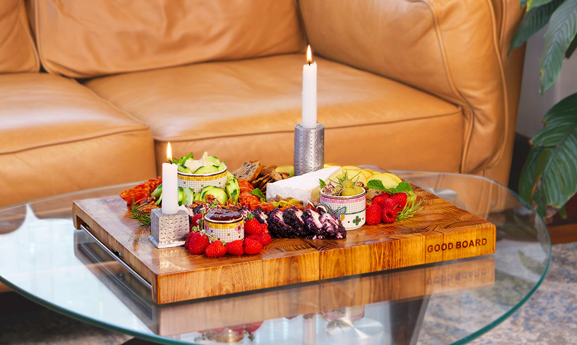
| gripper opening for the lit candle seen at (309, 92) | 0.02 metres. |
| d(the leather sofa cushion seen at (275, 109), the white rind cheese seen at (302, 184)) | 0.56 metres. |
| length (the leather sofa cushion seen at (275, 109)) | 0.75 metres. |
